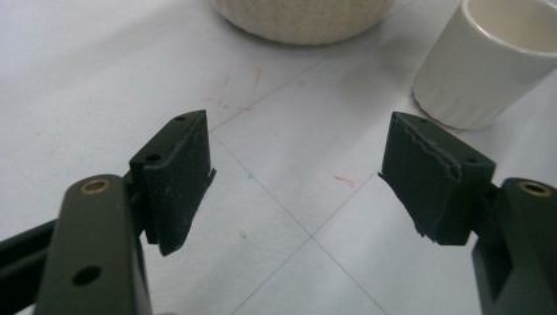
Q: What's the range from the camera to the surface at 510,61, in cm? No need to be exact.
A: around 15 cm
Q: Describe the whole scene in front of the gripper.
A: Two black gripper fingers reach in from the left and right over a white surface marked with thin crossing lines and a few small reddish marks. A white cup-like vessel stands at the upper right, and the lower part of a beige, rounded object shows at the top edge.
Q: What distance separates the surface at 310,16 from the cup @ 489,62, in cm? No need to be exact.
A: around 11 cm
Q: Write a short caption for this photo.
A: Open black gripper above a marked white tabletop
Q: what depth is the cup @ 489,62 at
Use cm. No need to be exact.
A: around 15 cm
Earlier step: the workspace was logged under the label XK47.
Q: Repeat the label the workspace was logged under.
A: The workspace was logged under the label XK47.
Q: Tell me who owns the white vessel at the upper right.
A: I can't tell from the photo who owns it.
